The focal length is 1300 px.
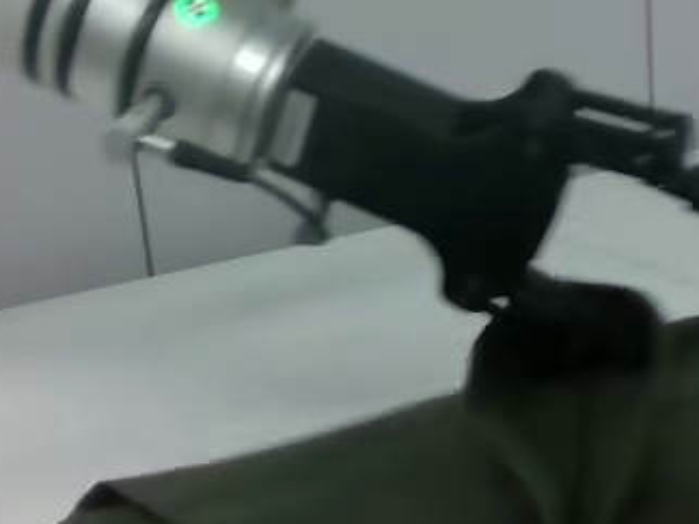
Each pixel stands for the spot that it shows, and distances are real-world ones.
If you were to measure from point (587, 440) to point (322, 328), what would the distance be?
0.215 meters

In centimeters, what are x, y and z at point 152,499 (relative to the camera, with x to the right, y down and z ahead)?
(-7.2, 8.6, 48.0)

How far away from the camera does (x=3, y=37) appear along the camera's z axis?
1.582 feet

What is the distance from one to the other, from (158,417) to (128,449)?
0.034m

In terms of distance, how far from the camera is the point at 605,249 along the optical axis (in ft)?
2.515

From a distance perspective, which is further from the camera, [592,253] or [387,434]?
[592,253]

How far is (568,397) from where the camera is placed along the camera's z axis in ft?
1.705

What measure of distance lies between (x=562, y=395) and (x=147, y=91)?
20.1 cm

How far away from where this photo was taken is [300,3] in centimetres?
85.9

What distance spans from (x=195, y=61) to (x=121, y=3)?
0.034 metres

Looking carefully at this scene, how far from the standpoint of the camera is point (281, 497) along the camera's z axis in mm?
469

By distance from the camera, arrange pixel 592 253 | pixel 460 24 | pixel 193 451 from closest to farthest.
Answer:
pixel 193 451, pixel 592 253, pixel 460 24

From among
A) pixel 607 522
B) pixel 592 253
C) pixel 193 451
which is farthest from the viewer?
pixel 592 253

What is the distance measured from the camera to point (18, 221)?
32.34 inches

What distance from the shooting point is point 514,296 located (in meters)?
0.512

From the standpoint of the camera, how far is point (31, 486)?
529mm

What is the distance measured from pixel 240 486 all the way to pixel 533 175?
0.157 m

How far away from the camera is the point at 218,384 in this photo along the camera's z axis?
61.6 centimetres

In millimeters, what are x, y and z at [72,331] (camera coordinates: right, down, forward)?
(-152, 38, 719)

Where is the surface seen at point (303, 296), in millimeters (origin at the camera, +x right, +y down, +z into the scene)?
(-26, 19, 735)

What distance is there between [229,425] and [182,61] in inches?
6.68

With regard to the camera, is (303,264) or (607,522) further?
(303,264)

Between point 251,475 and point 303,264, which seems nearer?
point 251,475
